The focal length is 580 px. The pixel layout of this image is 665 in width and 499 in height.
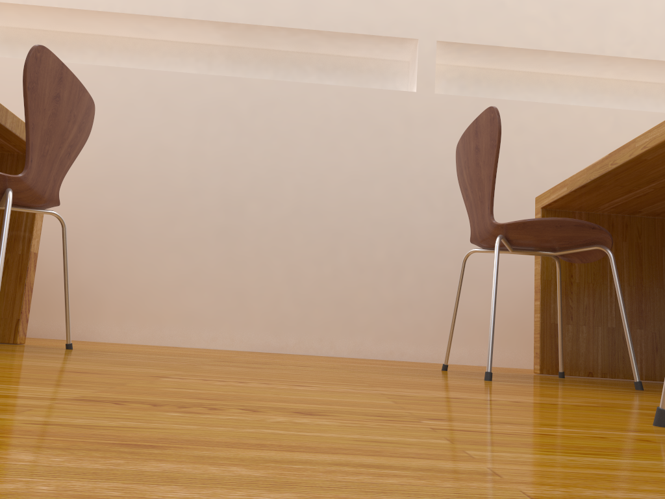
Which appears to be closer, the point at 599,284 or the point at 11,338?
the point at 11,338

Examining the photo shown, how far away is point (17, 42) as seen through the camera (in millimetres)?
2784

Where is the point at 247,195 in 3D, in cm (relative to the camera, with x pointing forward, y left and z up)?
(251, 37, 24)

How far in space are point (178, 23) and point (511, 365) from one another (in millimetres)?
2142

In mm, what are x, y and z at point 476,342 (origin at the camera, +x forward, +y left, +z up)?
(2467, -616, -399)

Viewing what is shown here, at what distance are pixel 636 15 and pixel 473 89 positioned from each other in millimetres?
820

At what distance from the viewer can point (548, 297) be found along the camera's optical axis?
75.6 inches

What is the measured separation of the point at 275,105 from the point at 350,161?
0.42 meters

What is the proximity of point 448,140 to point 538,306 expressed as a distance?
3.18ft

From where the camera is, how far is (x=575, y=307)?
6.30 feet

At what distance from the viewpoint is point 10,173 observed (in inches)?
67.0

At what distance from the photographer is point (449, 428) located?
1.66ft

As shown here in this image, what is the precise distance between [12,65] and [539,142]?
2.38m

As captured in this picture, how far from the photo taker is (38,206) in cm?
147

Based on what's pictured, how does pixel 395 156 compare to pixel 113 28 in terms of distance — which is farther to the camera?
pixel 113 28

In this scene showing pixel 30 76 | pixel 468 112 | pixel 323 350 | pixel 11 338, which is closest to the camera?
pixel 30 76

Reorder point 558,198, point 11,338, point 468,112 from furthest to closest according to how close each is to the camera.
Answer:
point 468,112
point 558,198
point 11,338

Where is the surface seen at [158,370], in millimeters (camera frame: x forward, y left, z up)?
(978, 296, -206)

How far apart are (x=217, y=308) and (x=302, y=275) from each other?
0.38 metres

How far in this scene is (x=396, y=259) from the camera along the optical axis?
8.22 feet

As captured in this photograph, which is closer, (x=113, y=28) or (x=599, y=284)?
(x=599, y=284)

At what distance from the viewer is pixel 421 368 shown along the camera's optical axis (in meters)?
1.77

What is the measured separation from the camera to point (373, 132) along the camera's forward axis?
2.59 meters
